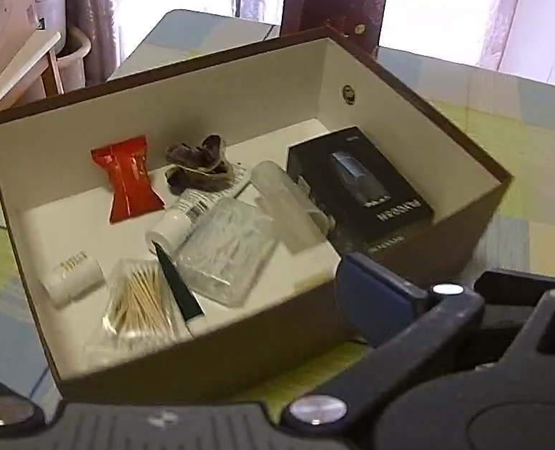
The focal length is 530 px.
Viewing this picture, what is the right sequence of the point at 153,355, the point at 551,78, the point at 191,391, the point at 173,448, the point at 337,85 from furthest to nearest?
the point at 551,78 → the point at 337,85 → the point at 191,391 → the point at 153,355 → the point at 173,448

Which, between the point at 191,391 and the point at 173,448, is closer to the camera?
the point at 173,448

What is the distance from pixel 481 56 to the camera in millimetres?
1515

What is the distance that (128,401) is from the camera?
29.0cm

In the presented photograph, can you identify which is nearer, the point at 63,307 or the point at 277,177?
the point at 63,307

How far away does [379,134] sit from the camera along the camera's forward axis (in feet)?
1.655

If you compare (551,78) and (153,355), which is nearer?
(153,355)

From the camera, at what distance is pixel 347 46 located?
493 mm

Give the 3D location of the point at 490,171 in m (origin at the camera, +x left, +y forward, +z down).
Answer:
(-0.169, 0.396, -0.035)

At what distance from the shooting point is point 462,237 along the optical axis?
1.278 feet

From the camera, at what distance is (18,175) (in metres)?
0.426

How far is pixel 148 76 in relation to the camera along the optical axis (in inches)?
16.94

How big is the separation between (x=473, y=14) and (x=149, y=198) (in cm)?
132.6

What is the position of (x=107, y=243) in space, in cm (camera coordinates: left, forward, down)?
(14.6, 44.9, 1.9)

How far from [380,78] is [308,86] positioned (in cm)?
9.8

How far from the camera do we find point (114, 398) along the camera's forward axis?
27.9 cm

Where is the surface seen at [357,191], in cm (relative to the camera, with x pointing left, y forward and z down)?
(-7.0, 45.8, -2.8)

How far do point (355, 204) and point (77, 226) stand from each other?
9.67 inches

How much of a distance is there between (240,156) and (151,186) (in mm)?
109

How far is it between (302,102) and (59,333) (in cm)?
33.8

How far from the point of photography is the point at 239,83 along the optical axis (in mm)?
492

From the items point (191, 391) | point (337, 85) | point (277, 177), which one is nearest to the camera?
point (191, 391)

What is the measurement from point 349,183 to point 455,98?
0.911 ft
